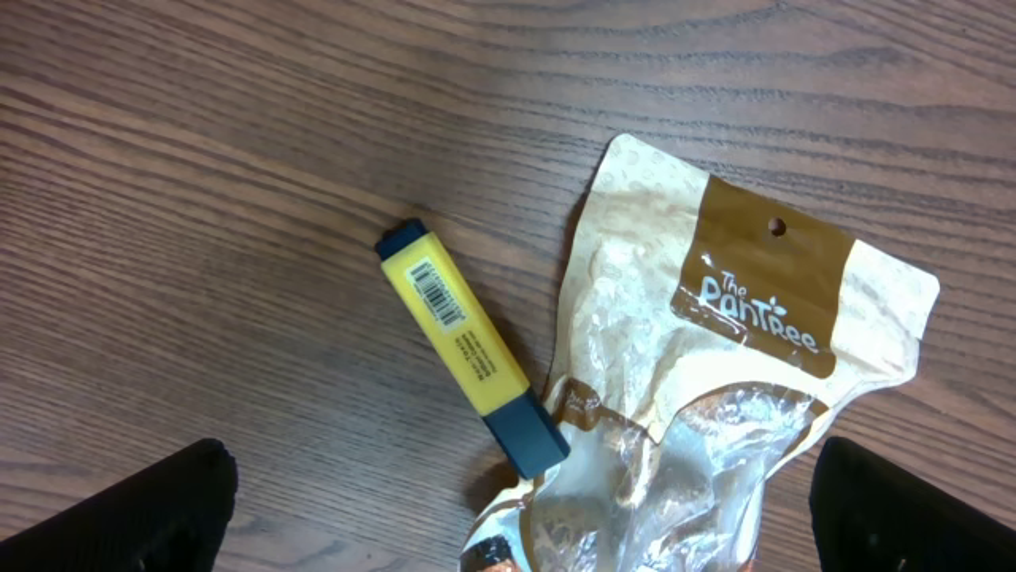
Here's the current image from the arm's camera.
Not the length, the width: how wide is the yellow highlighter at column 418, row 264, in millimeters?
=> 24 mm
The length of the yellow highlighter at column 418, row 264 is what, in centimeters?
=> 11.6 cm
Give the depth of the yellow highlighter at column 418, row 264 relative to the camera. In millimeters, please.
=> 203 mm
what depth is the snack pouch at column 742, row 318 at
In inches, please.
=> 7.7 in
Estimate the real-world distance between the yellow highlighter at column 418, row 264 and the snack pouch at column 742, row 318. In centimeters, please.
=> 12.7 cm
